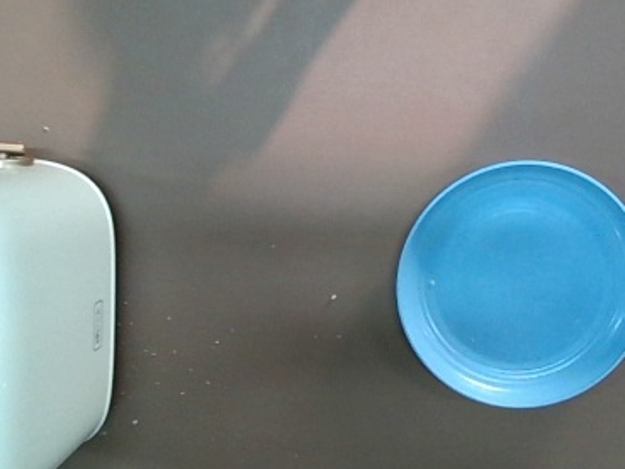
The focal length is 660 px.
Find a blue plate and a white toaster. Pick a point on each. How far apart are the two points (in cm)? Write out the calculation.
Blue plate: at (523, 276), depth ≈ 53.2 cm
White toaster: at (2, 237), depth ≈ 37.6 cm
Offset across the image ≈ 32.8 cm
Depth offset = 53.2 − 37.6 = 15.6 cm
Total distance = √(offset across the image² + depth offset²) = √(32.8² + 15.6²) = 36.3 cm
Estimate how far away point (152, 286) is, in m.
0.532
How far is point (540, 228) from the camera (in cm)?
52.5
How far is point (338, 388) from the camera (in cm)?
55.1
